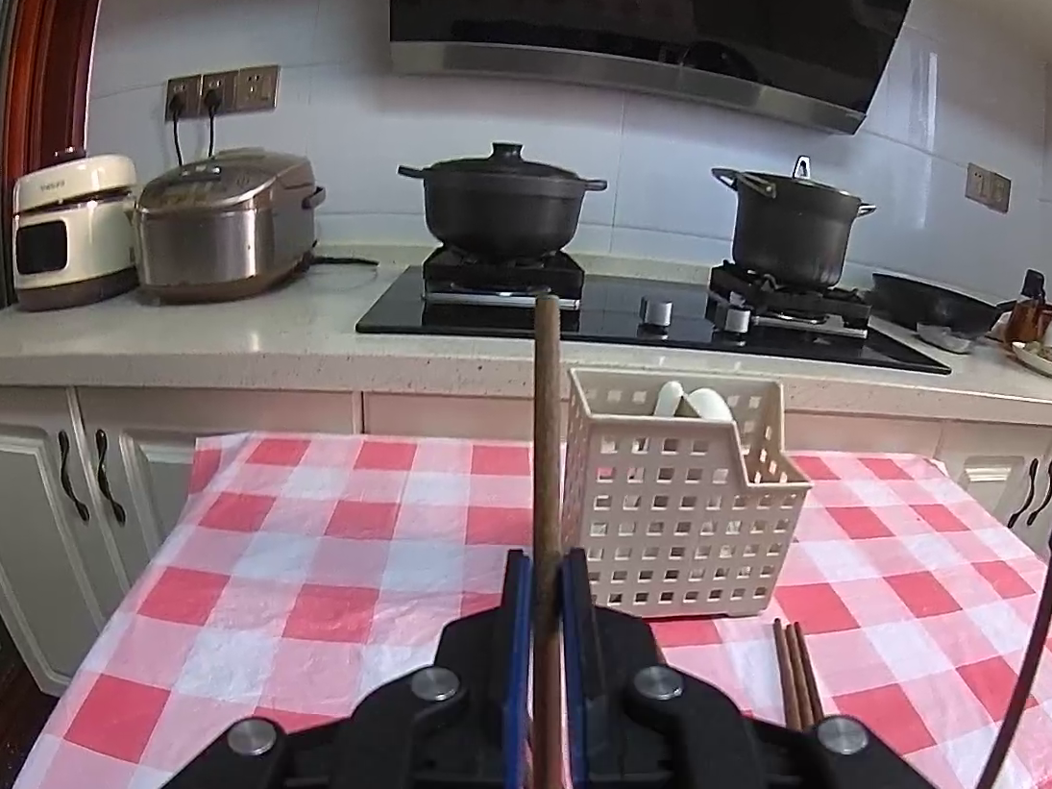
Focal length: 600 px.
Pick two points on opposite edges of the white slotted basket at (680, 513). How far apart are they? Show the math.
Real span ≈ 16.1 cm
Opposite edges: (679, 614), (692, 375)
Span in the image = √((692 − 679)² + (614 − 375)²) = 239 px
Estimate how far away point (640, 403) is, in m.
0.394
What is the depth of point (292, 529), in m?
0.442
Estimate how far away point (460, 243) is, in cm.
77.3
